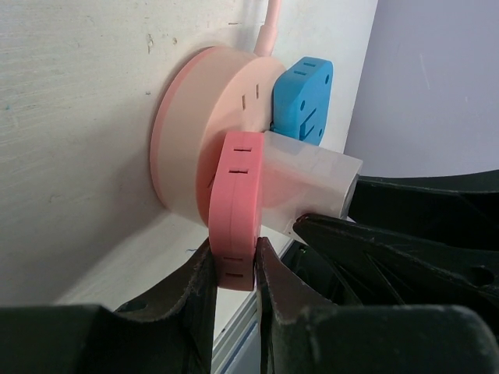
What lateral correction lines the TCP up with the teal charger block?
1: right 1.3 inches
2: left 1.3 inches
1: right 1.3 inches

What distance along the pointing axis separates the jaws from the teal charger block?
1: 1.4 inches
2: 2.5 inches
2: 2.5 inches

